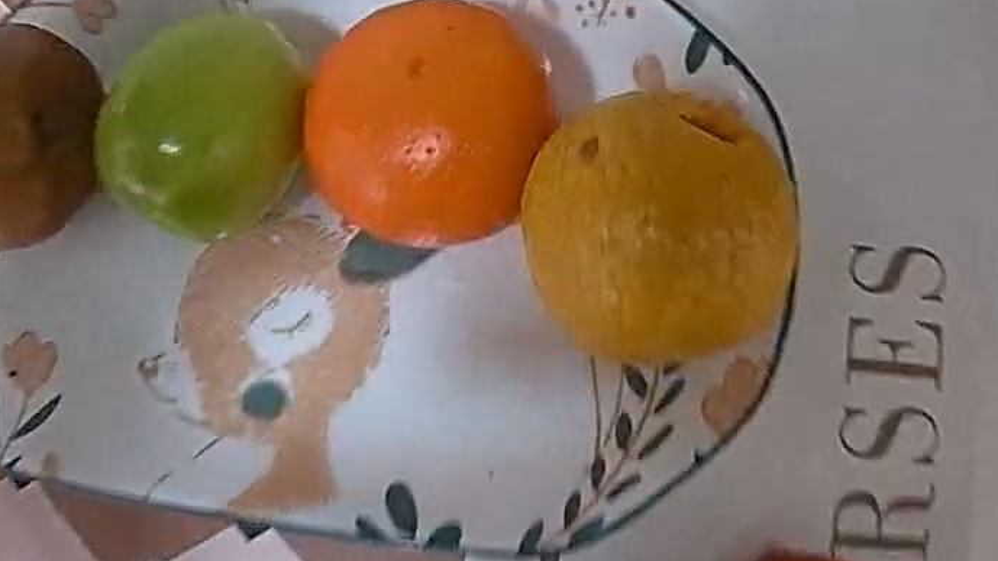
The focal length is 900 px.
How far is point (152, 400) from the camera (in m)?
0.238
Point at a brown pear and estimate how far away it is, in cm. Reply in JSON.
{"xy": [2, 136], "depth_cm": 20.3}
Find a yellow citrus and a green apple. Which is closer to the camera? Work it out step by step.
Yellow citrus: pixel (656, 223), depth ≈ 17.5 cm
Green apple: pixel (200, 122), depth ≈ 20.5 cm
Depths: 17.5 < 20.5
Closer: yellow citrus
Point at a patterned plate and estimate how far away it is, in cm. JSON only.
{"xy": [414, 390], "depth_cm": 23.3}
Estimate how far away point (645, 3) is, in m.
0.227
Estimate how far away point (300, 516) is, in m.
0.210
